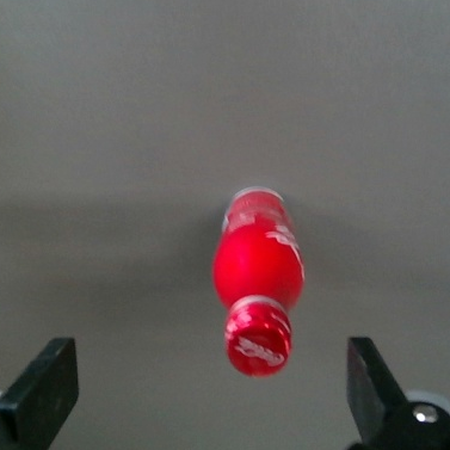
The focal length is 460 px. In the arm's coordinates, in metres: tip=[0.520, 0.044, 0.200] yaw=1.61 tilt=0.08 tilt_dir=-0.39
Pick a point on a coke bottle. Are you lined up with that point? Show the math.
Coke bottle: pixel (258, 267)
Spot straight below the gripper: (220, 271)
Error right in the picture ≈ 0.018 m
Error up in the picture ≈ 0.005 m
Picture right, in the arm's axes = (cos(yaw), sin(yaw)) = (cos(1.61), sin(1.61)) = (-0.039, 0.999)
Picture up, in the arm's axes = (-sin(yaw), cos(yaw)) = (-0.999, -0.039)
Move = error right * picture right + error up * picture up = 0.018 * (-0.039, 0.999) + 0.005 * (-0.999, -0.039) = (-0.006, 0.018) m
New position = tip + move = (0.520, 0.044) + (-0.006, 0.018) = (0.514, 0.062) m
Distance to move = sqrt((-0.006)^2 + 0.018^2) = 0.019 m
Lined up (within 0.02 m)? 0.019 < 0.02, so yes
